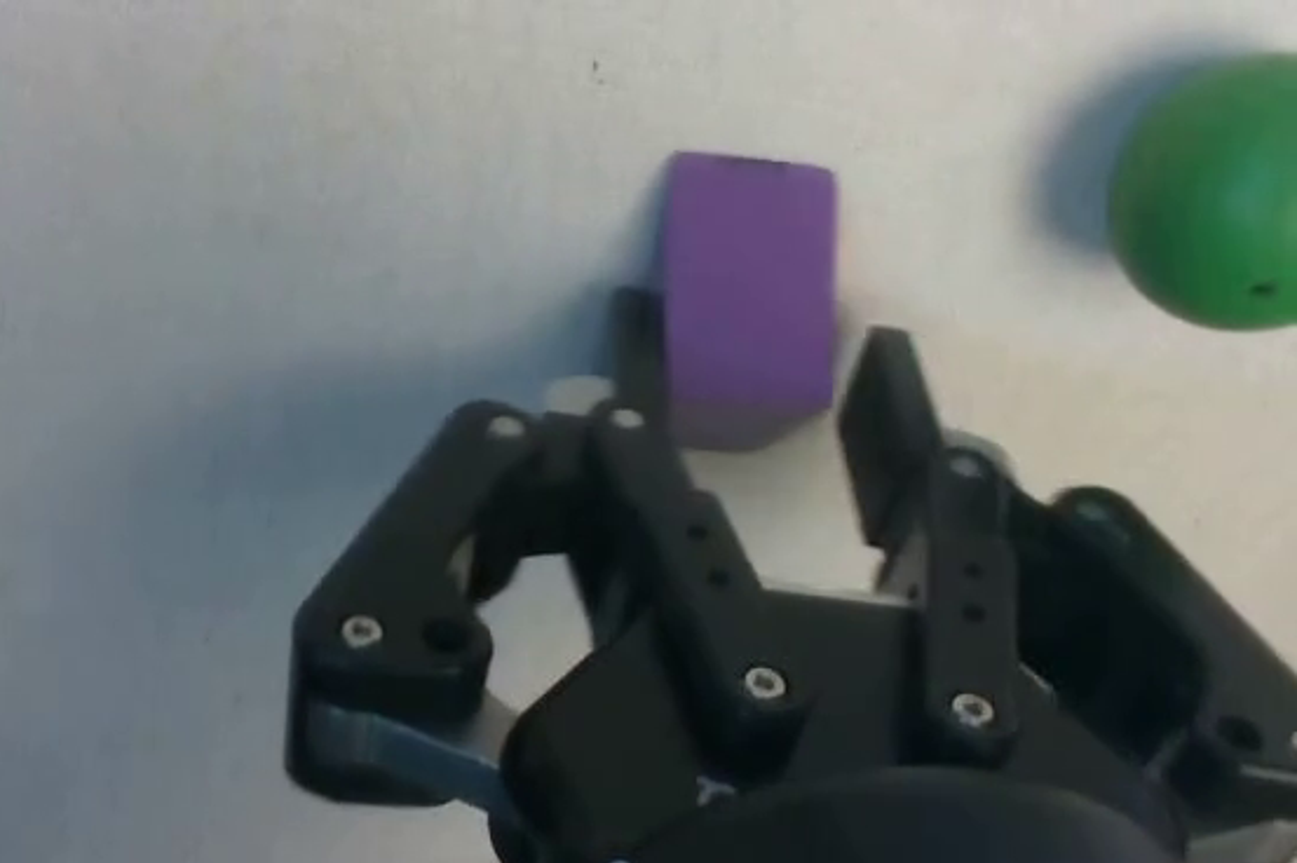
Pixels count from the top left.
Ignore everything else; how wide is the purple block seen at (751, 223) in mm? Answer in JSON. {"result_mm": 28}
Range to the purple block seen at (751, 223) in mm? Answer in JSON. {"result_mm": 231}
